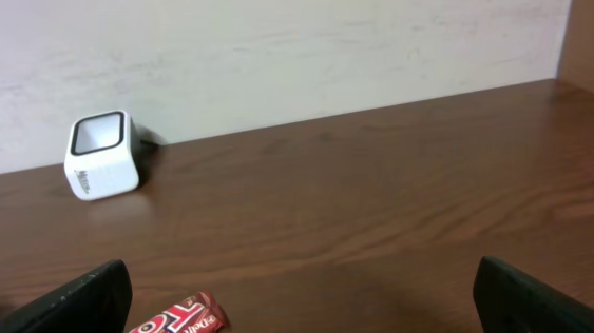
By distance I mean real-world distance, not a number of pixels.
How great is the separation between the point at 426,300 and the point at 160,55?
491 mm

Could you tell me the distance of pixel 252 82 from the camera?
563mm

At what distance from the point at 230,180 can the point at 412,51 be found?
36.7cm

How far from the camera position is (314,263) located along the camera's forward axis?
0.321m

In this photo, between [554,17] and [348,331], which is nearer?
[348,331]

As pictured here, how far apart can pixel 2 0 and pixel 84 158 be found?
25.4 cm

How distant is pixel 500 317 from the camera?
8.4 cm

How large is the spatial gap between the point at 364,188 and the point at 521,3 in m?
0.430

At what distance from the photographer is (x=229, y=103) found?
0.578 meters

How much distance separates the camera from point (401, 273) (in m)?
0.297

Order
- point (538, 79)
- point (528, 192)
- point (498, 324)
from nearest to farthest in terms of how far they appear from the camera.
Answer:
point (498, 324) < point (528, 192) < point (538, 79)

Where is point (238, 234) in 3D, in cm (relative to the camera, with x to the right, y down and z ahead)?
(-6.3, 7.4, 37.1)

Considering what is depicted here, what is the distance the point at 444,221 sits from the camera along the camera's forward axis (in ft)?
1.135

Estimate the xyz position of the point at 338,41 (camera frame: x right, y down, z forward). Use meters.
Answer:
(0.066, -0.200, 0.547)

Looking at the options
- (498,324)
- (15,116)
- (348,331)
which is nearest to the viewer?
(498,324)

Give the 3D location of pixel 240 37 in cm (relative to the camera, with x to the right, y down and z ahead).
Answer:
(-8.8, -19.9, 52.6)

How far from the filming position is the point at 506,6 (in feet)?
1.808

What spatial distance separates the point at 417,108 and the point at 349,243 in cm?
35.1

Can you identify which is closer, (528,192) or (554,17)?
(528,192)

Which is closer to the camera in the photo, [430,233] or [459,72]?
[430,233]

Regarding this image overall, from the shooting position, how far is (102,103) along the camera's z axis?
1.814ft

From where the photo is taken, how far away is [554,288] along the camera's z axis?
26.5 centimetres

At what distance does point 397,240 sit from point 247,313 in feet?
0.508
